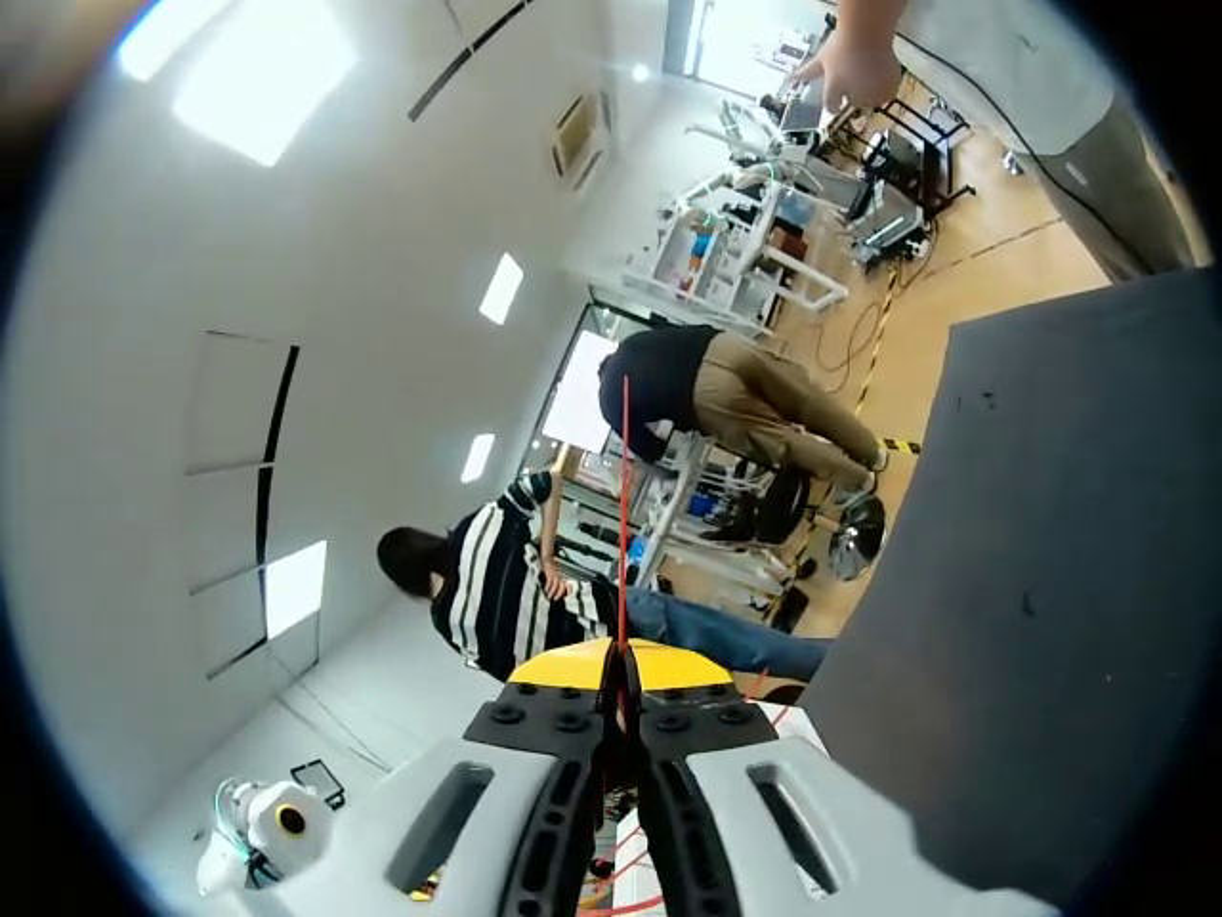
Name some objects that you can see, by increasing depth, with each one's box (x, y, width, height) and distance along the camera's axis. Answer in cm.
ceiling light panel: [265, 541, 62, 99], 182.1 cm
white metal frame: [638, 434, 149, 164], 202.0 cm
ceiling air conditioner: [550, 94, 59, 99], 287.6 cm
ceiling light panel: [479, 254, 44, 71], 327.1 cm
white metal frame: [622, 180, 228, 156], 419.1 cm
ceiling light panel: [460, 434, 35, 49], 437.5 cm

